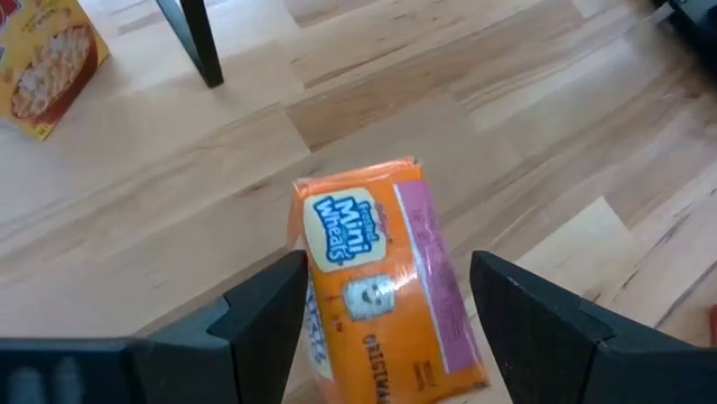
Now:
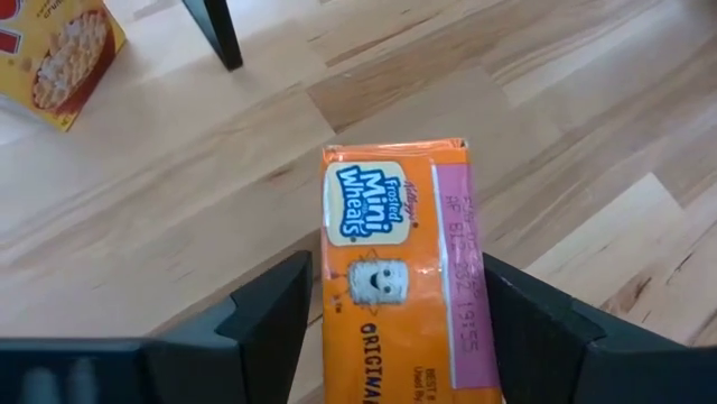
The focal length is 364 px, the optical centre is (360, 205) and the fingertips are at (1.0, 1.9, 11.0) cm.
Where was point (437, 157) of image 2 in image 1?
[397, 177]
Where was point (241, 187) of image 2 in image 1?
[219, 200]
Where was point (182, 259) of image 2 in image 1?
[158, 269]
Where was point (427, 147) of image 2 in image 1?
[387, 169]
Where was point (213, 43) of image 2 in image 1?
[195, 60]
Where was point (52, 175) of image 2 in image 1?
[26, 183]
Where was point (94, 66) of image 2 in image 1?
[75, 78]
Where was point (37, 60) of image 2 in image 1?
[18, 71]
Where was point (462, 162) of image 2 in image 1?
[417, 178]
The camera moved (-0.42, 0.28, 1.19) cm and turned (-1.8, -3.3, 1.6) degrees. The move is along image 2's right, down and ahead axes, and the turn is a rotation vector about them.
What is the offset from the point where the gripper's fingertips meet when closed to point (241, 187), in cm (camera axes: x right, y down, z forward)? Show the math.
Match in image 1: (219, 200)
Lens distortion: small
Without the rotation = (219, 200) rotated by (1.8, 3.3, -1.6) degrees = (242, 192)
Shift in y = 192 - 187 = 5 px, too small to triangulate
Depth ≈ 21.3 cm
Right of the camera = (x - centre x) × depth / focal length = (241 - 360) × 21.3 / 364 = -7.0 cm
Down from the camera = (y - centre y) × depth / focal length = (187 - 205) × 21.3 / 364 = -1.1 cm
From the fingertips = (right, down, depth) - fingertips = (-7.0, -1.1, 21.3) - (1.0, 1.9, 11.0) = (-8.0, -3.0, 10.3) cm
If I closed now, would that point be between the fingertips? no
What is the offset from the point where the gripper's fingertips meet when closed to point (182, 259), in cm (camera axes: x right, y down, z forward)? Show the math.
Match in image 1: (158, 269)
Lens distortion: small
Without the rotation = (158, 269) rotated by (1.8, 3.3, -1.6) degrees = (187, 261)
Shift in x = 187 - 182 = 5 px, too small to triangulate
Depth ≈ 19.8 cm
Right of the camera = (x - centre x) × depth / focal length = (182 - 360) × 19.8 / 364 = -9.7 cm
Down from the camera = (y - centre y) × depth / focal length = (259 - 205) × 19.8 / 364 = 2.9 cm
From the fingertips = (right, down, depth) - fingertips = (-9.7, 2.9, 19.8) - (1.0, 1.9, 11.0) = (-10.7, 1.0, 8.8) cm
If I closed now, would that point be between the fingertips? no
